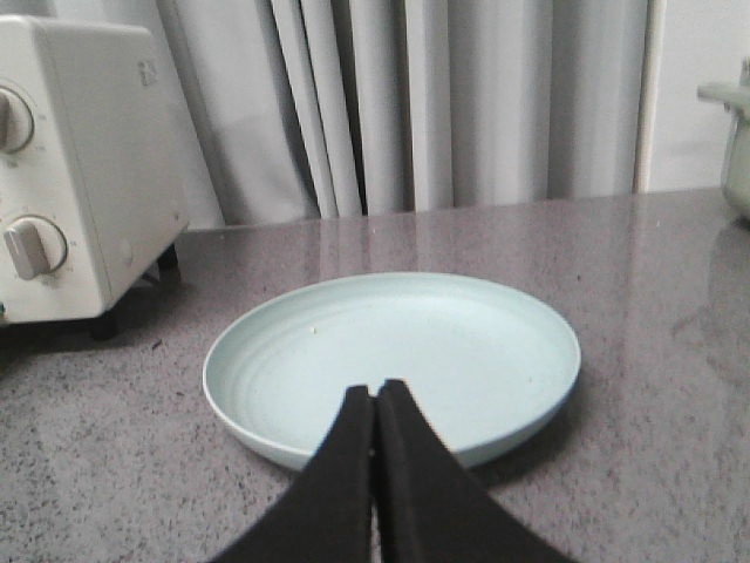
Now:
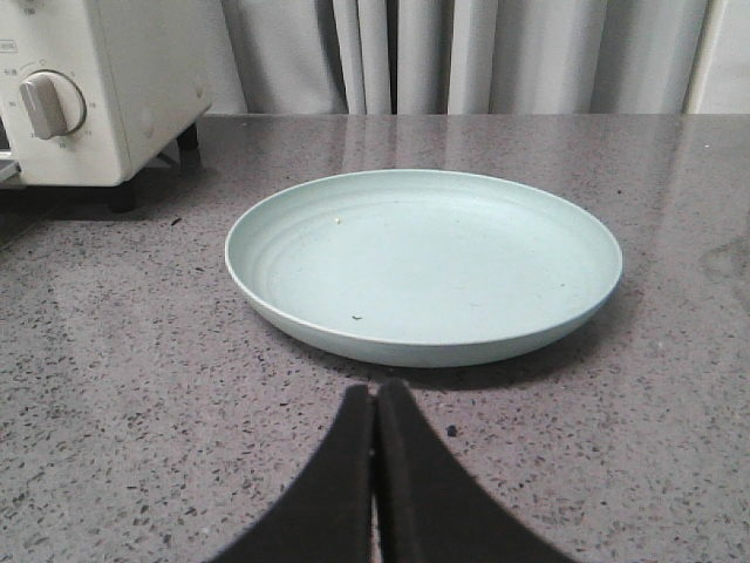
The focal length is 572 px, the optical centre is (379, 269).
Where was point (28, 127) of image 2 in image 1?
[12, 269]
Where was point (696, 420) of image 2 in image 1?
[665, 512]
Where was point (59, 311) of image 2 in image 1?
[42, 451]
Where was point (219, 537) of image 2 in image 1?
out of view
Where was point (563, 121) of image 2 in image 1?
[522, 210]
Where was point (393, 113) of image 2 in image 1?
[363, 214]
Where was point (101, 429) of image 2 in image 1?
out of view
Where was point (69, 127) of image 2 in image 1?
[51, 266]
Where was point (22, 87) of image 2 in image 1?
[6, 234]
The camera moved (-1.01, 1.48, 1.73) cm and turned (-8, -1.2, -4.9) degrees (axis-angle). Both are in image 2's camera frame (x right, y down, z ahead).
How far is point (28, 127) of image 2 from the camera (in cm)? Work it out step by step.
Match in image 1: (12, 269)
Lens distortion: small
With the camera's turn undone = (12, 269) rotated by (8, 1.2, 4.9) degrees = (29, 158)
Parallax in y = 158 - 127 = 31 px
Pixels from centre = 158 - 269 = -111 px
Depth = (focal length · move down - pixels from centre · move ahead) / parallax = (572 · 1.48 - (-111) · 1.73) / 31 = (846.56 - (-192.03)) / 31 = 1038.59 / 31 = 33.5 cm
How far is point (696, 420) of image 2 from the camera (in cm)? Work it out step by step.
Match in image 1: (665, 512)
Lens distortion: small
With the camera's turn undone = (665, 512) rotated by (8, 1.2, 4.9) degrees = (648, 447)
Parallax in x = 648 - 696 = -48 px
Pixels from centre = 648 - 379 = 269 px
Depth = (focal length · move right - pixels from centre · move ahead) / parallax = (572 · (-1.01) - 269 · 1.73) / (-48) = (-577.72 - 465.37) / (-48) = -1043.09 / (-48) = 21.7 cm
